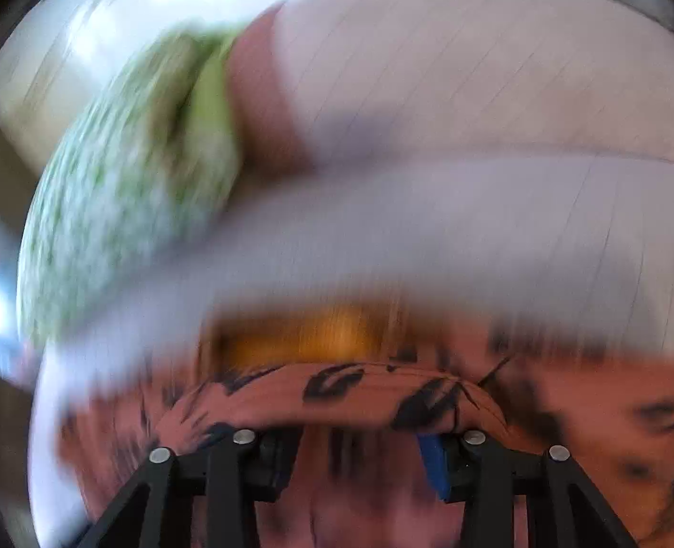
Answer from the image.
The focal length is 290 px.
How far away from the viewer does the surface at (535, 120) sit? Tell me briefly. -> It's 0.220 m away.
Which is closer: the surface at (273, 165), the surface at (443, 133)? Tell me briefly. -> The surface at (443, 133), it seems.
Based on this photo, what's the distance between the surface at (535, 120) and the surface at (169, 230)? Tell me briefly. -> That's roughly 0.377 m.
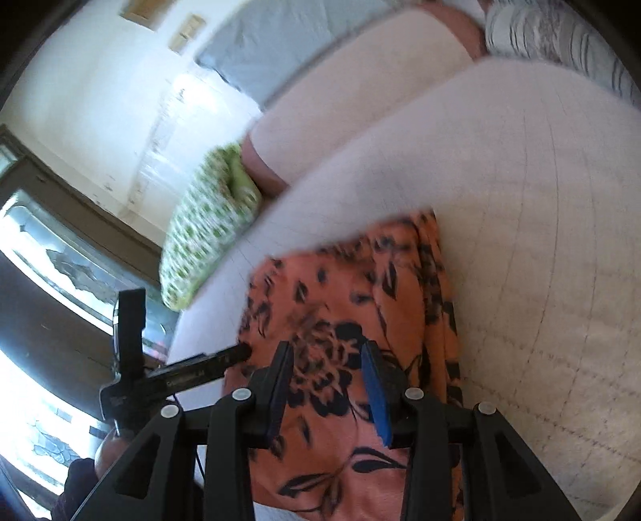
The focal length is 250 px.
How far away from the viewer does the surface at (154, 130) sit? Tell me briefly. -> It's 0.753 m away.
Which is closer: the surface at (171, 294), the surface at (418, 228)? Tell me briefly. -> The surface at (418, 228), it seems.
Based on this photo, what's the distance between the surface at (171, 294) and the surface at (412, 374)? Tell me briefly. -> That's roughly 0.848 m.
